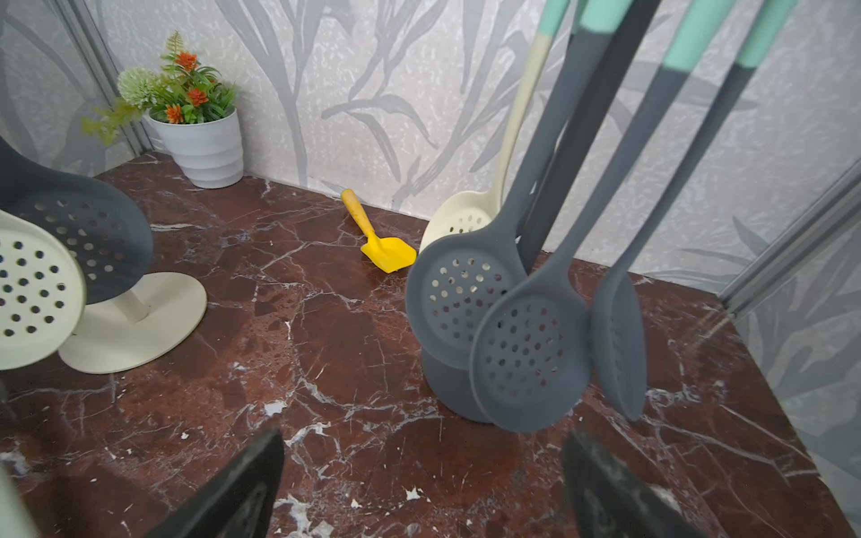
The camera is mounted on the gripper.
<question>Is the fingertip distance to the green handle at (713,17) shorter than 7 cm?</question>
<answer>No.</answer>
